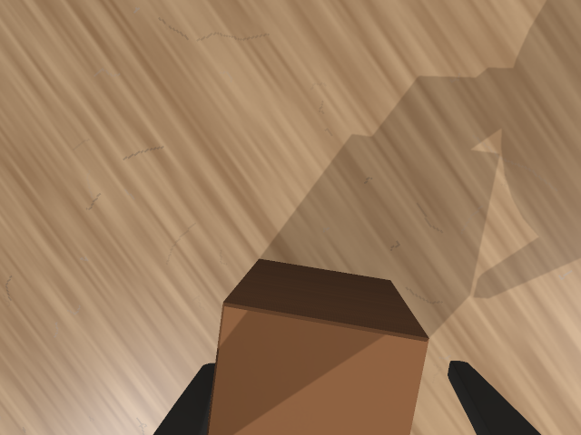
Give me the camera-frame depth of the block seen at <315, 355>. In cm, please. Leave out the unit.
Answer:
8.1
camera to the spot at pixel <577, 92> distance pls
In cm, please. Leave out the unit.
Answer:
11.4
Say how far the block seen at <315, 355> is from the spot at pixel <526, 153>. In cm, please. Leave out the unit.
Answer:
9.7
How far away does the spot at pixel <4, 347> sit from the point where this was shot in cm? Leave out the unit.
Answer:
14.4
